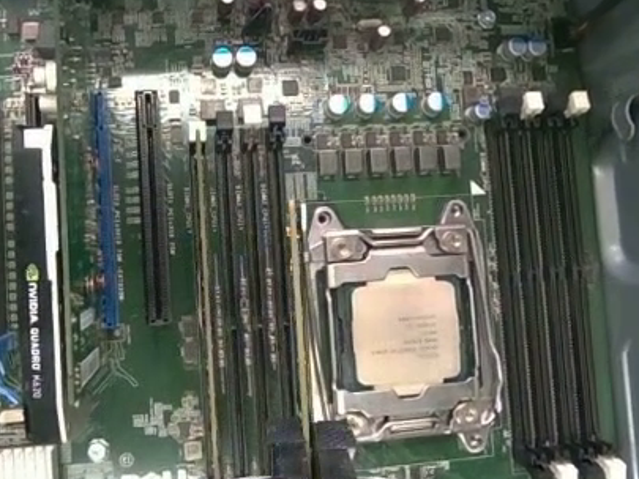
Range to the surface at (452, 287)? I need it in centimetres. I'd say 25.7 centimetres.
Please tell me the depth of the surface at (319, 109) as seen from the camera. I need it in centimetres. About 25.5 centimetres from the camera.
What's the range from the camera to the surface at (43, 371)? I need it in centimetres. 16.6 centimetres, roughly.
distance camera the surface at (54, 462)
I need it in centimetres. Somewhere near 22.7 centimetres.
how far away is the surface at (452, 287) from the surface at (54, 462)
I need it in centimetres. Looks like 16.6 centimetres.
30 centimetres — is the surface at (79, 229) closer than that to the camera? Yes
